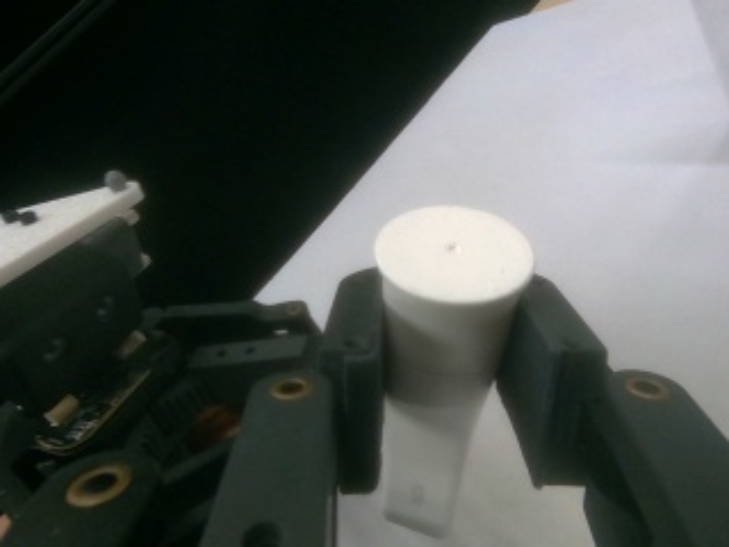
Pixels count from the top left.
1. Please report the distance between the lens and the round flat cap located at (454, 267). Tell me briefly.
Around 3.3 in.
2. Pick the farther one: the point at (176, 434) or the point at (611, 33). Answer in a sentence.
The point at (611, 33) is farther.
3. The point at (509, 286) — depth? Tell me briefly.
3.2 in.
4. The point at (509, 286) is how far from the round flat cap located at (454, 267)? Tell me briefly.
Straight line: 0.4 in.
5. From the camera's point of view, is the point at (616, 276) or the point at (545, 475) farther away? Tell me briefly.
The point at (616, 276), I'd say.
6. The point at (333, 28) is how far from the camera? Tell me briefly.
Roughly 47.7 in from the viewpoint.
